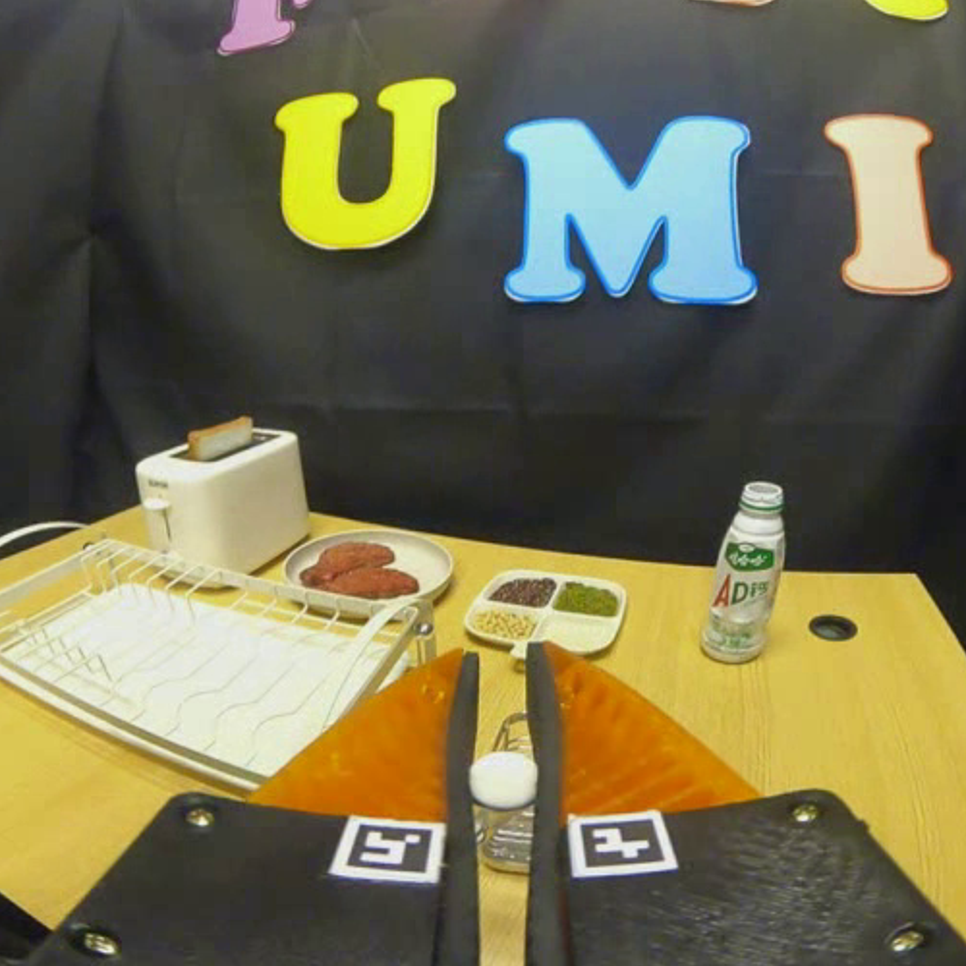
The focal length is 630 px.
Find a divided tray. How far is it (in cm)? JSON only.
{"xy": [547, 611], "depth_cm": 61.8}
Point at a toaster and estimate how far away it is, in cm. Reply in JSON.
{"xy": [223, 499], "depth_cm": 63.4}
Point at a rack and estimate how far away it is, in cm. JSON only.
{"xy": [167, 648], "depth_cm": 49.7}
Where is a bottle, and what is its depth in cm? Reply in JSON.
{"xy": [744, 576], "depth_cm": 50.6}
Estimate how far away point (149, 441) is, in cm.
101.2
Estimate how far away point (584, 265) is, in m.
0.832
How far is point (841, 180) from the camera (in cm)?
72.5
